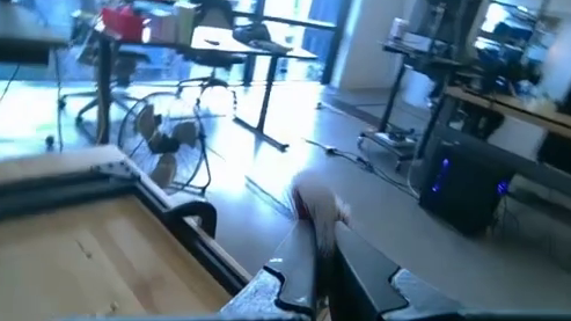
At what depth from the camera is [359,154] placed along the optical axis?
3.478 m

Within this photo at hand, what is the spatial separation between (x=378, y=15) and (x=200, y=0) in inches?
109.43

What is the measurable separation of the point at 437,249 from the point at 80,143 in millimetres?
2353

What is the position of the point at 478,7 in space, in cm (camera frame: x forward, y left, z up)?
(297.5, -151.7, 119.8)

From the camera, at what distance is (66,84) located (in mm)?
3185

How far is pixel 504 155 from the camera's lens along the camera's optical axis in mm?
2602

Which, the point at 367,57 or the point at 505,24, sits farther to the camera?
the point at 367,57

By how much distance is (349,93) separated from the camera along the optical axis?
551.7cm

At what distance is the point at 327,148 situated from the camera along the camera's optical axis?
11.229 ft

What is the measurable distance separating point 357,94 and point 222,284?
5304 millimetres

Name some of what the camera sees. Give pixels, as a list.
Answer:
- pale-tipped brush (316,206)

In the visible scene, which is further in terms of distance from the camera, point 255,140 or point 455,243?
point 255,140

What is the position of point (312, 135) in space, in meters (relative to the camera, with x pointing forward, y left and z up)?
(3.664, -0.258, 0.242)

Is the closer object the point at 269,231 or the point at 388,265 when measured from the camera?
the point at 388,265

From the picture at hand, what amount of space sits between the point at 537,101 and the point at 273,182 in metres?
2.070

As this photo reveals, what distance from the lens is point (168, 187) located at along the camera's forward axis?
207.6 cm

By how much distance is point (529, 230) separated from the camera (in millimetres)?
2828

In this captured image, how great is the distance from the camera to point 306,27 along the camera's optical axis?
4.945 m
